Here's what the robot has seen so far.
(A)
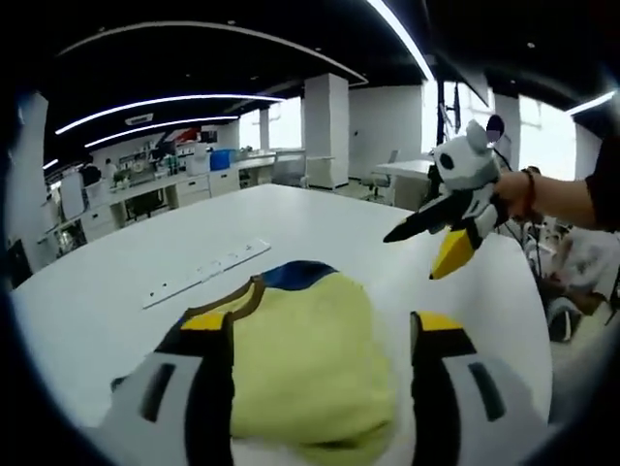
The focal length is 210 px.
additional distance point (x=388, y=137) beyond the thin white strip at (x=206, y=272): 397.0 cm
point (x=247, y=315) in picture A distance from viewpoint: 24.8 cm
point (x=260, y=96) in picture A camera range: 468.2 cm
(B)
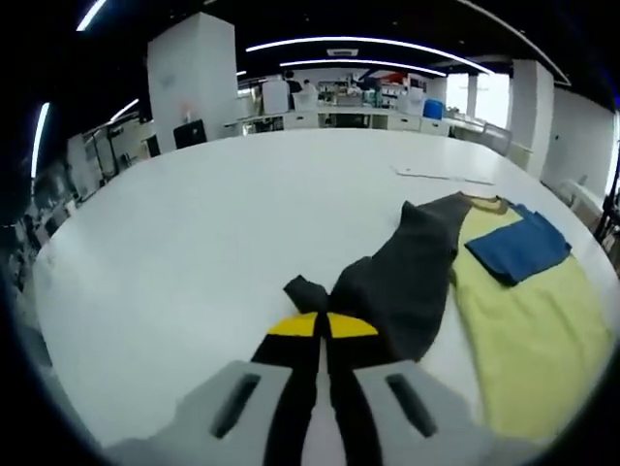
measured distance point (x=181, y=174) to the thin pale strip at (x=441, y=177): 77.0 cm
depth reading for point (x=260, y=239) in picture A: 46.7 cm
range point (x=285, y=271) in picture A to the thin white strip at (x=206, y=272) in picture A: 15.8 cm
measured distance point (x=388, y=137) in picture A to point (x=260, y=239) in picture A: 476.3 cm
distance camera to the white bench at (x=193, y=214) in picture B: 33.2 cm
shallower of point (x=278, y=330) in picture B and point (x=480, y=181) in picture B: point (x=278, y=330) in picture B
